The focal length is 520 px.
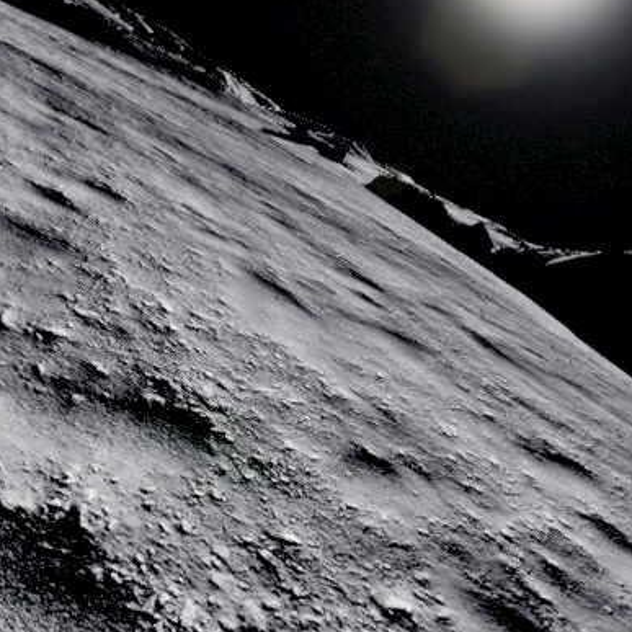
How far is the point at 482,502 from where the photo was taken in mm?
3807

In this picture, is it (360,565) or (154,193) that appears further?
(154,193)

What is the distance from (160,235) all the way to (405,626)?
173 inches

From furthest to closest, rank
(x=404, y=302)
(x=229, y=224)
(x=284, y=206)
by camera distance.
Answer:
(x=284, y=206)
(x=404, y=302)
(x=229, y=224)

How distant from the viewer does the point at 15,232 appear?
4.08m

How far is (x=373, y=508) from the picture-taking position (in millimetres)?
3134

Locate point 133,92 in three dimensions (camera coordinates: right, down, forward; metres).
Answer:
(-6.81, -8.45, 19.02)

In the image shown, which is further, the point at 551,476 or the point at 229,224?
the point at 229,224

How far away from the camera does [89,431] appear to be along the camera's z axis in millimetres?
2613

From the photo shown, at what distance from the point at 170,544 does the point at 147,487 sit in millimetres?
306

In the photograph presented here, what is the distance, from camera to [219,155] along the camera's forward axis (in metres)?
14.2

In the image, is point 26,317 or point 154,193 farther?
point 154,193

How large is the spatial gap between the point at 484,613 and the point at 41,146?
6.77m

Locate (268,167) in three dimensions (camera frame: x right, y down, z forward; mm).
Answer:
(-1559, -5079, 17175)

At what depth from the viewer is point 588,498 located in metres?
4.72

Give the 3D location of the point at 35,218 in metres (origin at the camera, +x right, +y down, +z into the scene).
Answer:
(-2.36, -0.86, 4.50)

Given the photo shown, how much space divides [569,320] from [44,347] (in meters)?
26.2

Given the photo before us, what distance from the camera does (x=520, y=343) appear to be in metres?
9.95

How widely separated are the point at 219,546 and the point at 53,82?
41.7ft

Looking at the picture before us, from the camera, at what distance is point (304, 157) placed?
28.8 metres

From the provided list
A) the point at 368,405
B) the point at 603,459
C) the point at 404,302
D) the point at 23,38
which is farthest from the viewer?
the point at 23,38

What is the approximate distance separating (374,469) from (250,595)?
4.66ft

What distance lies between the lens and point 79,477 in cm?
236
